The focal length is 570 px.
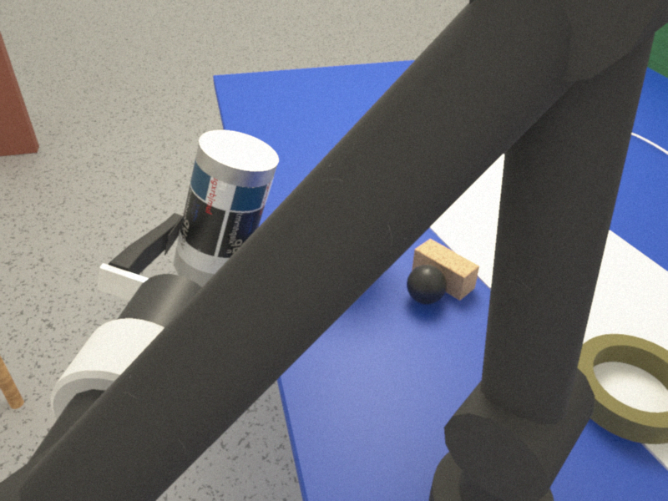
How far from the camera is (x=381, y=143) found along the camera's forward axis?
0.211m

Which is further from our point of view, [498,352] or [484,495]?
[484,495]

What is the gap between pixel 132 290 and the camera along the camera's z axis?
421 mm

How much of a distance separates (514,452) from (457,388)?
20.9cm

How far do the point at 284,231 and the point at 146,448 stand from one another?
0.106m

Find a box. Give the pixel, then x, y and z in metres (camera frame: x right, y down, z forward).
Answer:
[449, 265], at (0.126, 0.017, 0.620)

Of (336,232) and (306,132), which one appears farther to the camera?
(306,132)

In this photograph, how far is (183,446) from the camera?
9.31 inches

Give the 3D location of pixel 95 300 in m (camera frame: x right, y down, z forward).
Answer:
(-0.639, 0.133, 1.529)

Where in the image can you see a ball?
(426, 284)

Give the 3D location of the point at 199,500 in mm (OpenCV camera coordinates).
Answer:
(-259, 481, 1096)

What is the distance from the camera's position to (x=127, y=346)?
330 mm

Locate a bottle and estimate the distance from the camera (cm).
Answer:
(223, 201), 45.3 cm

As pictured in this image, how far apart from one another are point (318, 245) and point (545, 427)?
197 mm

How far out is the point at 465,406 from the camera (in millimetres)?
347

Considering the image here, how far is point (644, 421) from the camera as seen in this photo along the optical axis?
475 millimetres

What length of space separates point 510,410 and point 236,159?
10.59 inches

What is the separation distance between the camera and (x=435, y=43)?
0.219 meters

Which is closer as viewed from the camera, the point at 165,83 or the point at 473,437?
the point at 473,437

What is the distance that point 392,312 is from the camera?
0.610m
